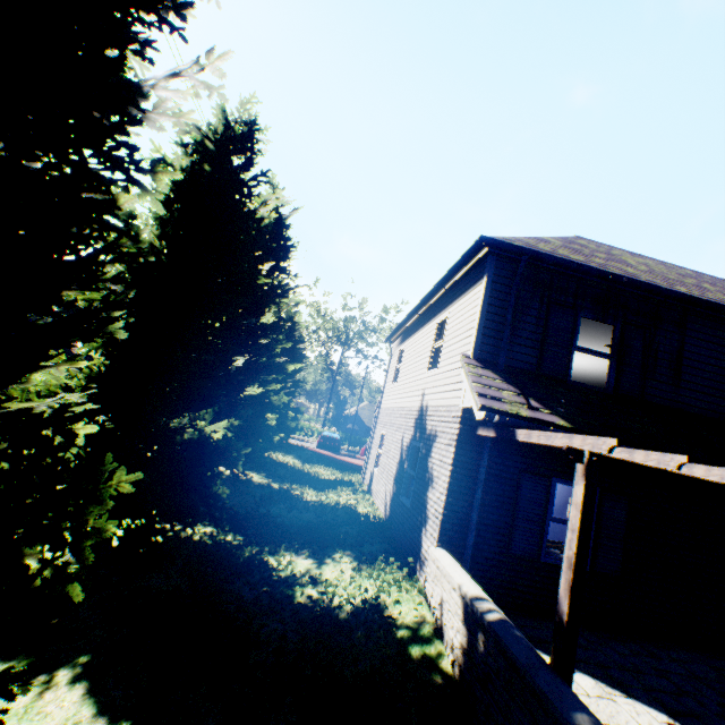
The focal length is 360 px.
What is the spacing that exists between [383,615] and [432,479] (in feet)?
8.98

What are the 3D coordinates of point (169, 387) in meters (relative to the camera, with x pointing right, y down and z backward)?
(-4.75, 0.63, -8.91)

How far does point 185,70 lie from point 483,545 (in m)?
8.46

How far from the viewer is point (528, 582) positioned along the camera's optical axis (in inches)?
270

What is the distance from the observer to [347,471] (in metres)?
18.1

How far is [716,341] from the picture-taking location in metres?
8.03

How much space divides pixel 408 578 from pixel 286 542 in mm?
3687

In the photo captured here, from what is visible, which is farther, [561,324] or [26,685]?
[561,324]

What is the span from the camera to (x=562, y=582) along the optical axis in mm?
3854

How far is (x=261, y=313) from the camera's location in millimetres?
14008

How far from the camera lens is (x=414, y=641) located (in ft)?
18.0

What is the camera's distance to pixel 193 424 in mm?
9258

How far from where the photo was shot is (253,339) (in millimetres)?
14547

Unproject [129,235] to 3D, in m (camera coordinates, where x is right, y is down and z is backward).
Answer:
(-2.43, -1.33, -3.79)

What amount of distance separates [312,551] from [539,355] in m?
6.69

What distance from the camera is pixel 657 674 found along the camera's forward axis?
5.70m

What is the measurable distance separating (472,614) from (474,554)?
2.06 m

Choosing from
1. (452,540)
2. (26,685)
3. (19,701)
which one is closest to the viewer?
(26,685)

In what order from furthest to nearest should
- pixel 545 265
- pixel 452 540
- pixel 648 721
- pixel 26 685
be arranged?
pixel 545 265, pixel 452 540, pixel 648 721, pixel 26 685

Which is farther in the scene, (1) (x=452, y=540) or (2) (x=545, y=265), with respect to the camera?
(2) (x=545, y=265)

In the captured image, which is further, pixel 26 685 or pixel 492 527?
pixel 492 527

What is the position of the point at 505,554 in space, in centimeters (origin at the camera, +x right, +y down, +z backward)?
(271, 363, -685)

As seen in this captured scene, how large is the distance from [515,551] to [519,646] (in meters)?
3.22
